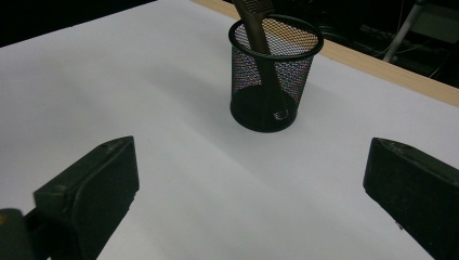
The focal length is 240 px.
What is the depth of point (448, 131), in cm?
27.5
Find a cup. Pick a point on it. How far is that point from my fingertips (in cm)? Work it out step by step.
Where the fingertips would meet: pixel (247, 143), depth ≈ 11.2 cm
Cup: pixel (273, 76), depth ≈ 21.6 cm
Forward = object depth - fingertip depth = 21.6 - 11.2 = 10.4 cm
Right of the fingertips ≈ 3.2 cm
Down from the fingertips ≈ -5.5 cm
Distance = √(forward² + right² + down²) = √(10.4² + 3.2² + (-5.5)²) = 12.2 cm
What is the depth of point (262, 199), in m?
0.216
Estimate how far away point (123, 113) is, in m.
0.290
